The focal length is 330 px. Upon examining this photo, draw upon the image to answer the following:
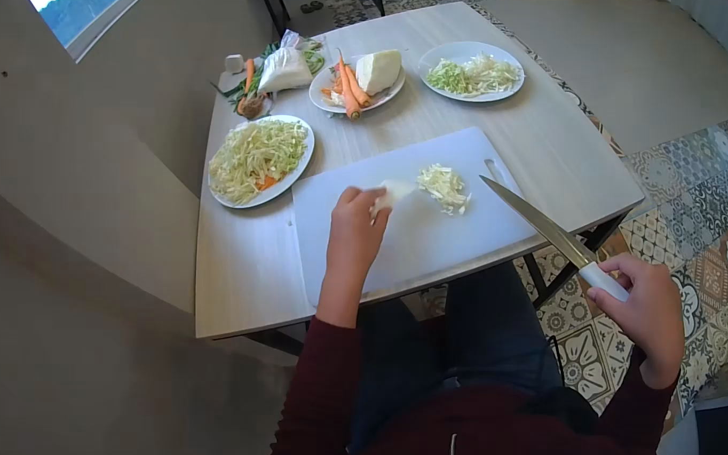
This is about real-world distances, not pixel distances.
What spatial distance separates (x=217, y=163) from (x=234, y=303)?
0.272 m

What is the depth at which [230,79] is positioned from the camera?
0.830m

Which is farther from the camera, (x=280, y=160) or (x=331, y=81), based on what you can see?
(x=331, y=81)

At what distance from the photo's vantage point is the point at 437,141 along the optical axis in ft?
1.811

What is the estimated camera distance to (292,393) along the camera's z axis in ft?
1.230

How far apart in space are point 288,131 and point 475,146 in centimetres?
34.8

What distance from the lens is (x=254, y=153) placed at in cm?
54.8

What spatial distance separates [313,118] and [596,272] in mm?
580

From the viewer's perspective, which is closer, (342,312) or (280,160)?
(342,312)

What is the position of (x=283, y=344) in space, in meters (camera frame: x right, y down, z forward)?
(-0.169, 0.249, 0.652)

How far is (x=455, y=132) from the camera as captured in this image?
0.555 meters

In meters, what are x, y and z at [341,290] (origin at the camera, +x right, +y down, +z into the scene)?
(-0.025, 0.073, 0.379)

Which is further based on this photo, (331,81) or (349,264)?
(331,81)

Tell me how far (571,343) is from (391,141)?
0.958 metres

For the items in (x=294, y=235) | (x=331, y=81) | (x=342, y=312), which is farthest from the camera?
(x=331, y=81)

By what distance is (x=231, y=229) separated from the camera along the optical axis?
1.840 feet

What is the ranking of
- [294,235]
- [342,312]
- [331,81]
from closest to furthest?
1. [342,312]
2. [294,235]
3. [331,81]

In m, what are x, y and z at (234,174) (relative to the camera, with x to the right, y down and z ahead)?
(-0.235, -0.095, 0.558)

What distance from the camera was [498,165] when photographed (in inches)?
19.54

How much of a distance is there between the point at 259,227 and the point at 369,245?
0.243m

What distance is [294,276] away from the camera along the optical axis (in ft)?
1.584

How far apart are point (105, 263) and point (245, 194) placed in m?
0.337

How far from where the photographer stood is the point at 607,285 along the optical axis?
277mm
